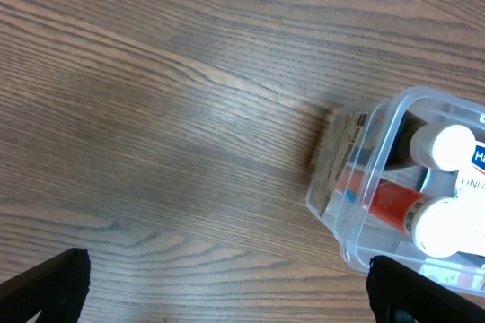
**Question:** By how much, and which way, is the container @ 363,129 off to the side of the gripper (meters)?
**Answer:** Right by 0.101 m

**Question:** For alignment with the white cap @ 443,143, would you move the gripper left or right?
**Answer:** Right

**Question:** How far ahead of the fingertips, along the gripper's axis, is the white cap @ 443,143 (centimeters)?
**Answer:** About 9.2 cm

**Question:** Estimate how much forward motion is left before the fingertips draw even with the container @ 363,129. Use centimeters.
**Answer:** About 13.3 cm

